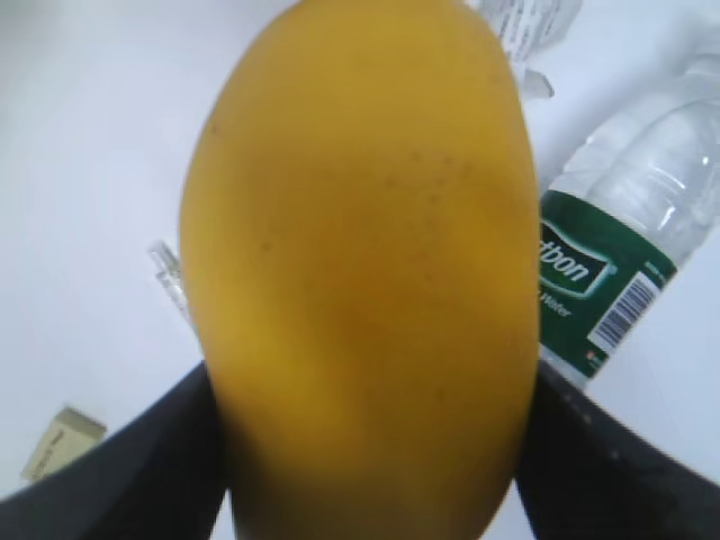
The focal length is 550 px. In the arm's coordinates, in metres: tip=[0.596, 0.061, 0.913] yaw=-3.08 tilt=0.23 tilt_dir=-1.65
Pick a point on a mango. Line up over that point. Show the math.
Mango: at (360, 271)
Spot straight below the gripper: (370, 395)
Offset right in the picture ≈ -0.003 m
Offset up in the picture ≈ 0.035 m
Picture right, in the arm's axes = (cos(yaw), sin(yaw)) = (cos(-3.08), sin(-3.08)) = (-0.998, -0.062)
Picture up, in the arm's axes = (-sin(yaw), cos(yaw)) = (0.062, -0.998)
Move = offset right × picture right + offset up × picture up = -0.003 × (-0.998, -0.062) + 0.035 × (0.062, -0.998) = (0.005, -0.035) m
Target = tip + move = (0.596, 0.061) + (0.005, -0.035) = (0.601, 0.026) m
Distance to move = √(0.005² + (-0.035)²) = 0.035 m
Lined up before moving (within 0.02 m)? 0.035 ≥ 0.02, so no
